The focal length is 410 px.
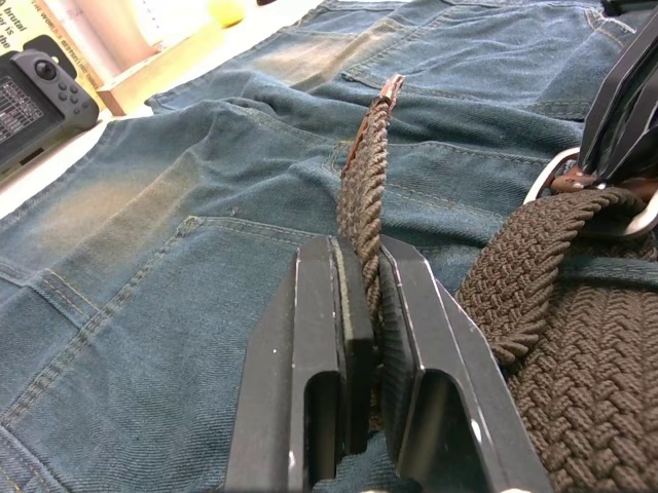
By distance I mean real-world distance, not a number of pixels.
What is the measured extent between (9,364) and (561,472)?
0.888ft

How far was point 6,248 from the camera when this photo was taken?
1.083 ft

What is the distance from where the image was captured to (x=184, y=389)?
17.7cm

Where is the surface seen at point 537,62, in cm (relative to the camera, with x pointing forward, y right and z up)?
(28.1, 15.0, 13.0)

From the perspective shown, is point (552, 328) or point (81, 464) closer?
point (552, 328)

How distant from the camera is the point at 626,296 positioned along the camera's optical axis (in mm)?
109

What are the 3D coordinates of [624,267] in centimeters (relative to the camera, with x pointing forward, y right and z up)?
(11.6, 8.8, -0.7)

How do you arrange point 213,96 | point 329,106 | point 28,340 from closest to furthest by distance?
point 28,340
point 329,106
point 213,96

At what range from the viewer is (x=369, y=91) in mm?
315

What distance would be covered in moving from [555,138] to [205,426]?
0.212 meters

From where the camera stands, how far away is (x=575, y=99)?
0.218 m

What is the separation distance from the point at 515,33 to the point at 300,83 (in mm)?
188

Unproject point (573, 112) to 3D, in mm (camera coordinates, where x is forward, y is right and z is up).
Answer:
(213, 133, 71)

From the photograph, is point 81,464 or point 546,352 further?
point 81,464

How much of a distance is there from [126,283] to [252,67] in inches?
12.54

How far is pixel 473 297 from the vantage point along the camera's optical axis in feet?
0.385

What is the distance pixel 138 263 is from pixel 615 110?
0.855ft

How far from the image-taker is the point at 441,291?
69mm

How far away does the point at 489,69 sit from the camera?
11.55 inches

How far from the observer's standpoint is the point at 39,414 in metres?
0.193

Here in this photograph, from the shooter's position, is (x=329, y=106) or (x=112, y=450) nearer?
(x=112, y=450)

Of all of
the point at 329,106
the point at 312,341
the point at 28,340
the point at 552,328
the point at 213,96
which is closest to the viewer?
the point at 312,341

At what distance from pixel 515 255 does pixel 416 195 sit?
3.78 inches
